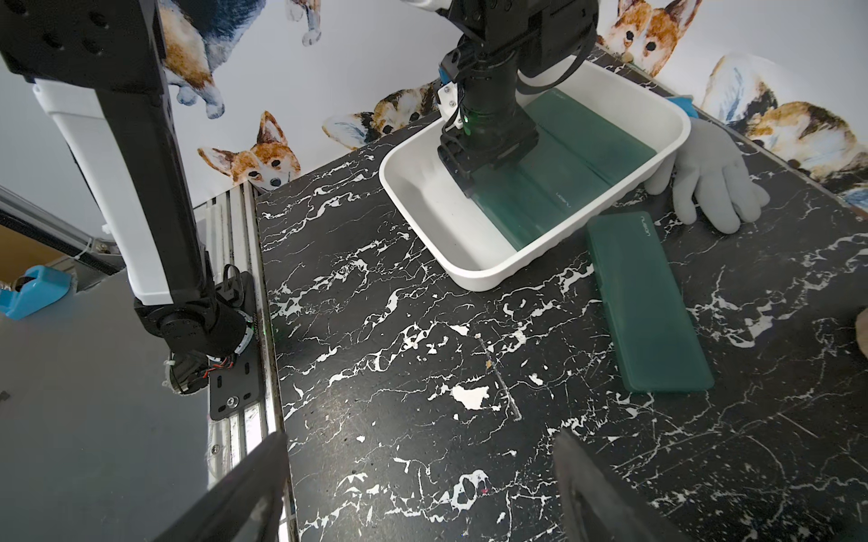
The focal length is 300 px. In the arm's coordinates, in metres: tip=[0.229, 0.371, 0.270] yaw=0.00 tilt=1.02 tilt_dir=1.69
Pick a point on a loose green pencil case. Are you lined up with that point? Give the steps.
Loose green pencil case: at (648, 304)
Going straight down, the gripper lands at: (470, 464)
Gap right in the picture ≈ 0.200 m
Gap up in the picture ≈ 0.138 m
Picture right, in the arm's axes = (cos(yaw), sin(yaw)) = (cos(0.00), sin(0.00)) = (1.000, 0.000)
Picture up, in the arm's axes = (-sin(yaw), cos(yaw)) = (0.000, 1.000)
Move = gap right · picture right + gap up · picture up = 0.200 · (1.000, 0.000) + 0.138 · (0.000, 1.000) = (0.200, 0.138) m
Goal = tip + move = (0.229, 0.371) + (0.200, 0.138) = (0.429, 0.509) m
Distance to move = √(0.200² + 0.138²) = 0.243 m
Lined up (within 0.02 m)? 0.243 ≥ 0.02, so no
